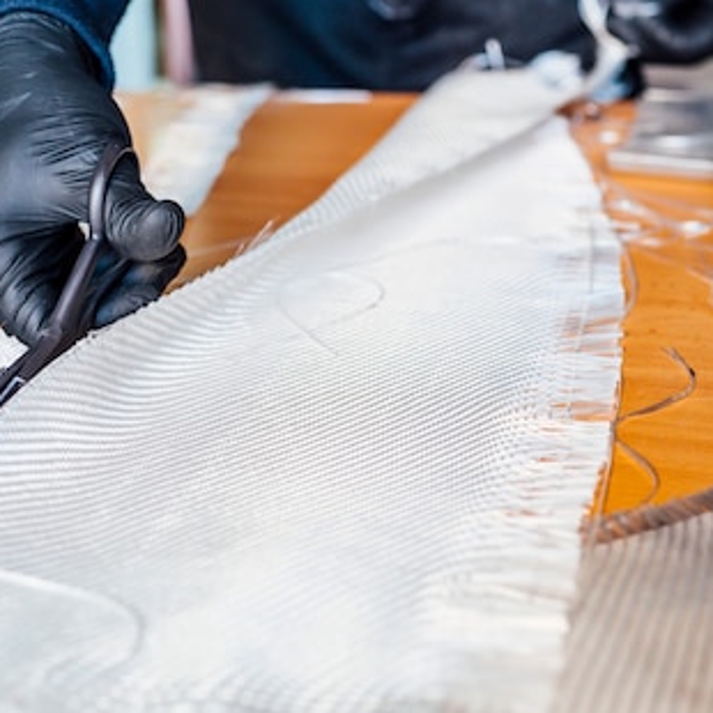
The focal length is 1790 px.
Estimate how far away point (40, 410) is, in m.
0.75
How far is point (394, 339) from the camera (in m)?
0.85
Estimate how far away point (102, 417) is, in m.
0.77
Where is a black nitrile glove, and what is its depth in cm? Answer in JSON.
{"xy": [49, 178], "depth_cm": 86.1}
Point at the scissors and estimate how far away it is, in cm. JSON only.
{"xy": [35, 357], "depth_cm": 80.8}
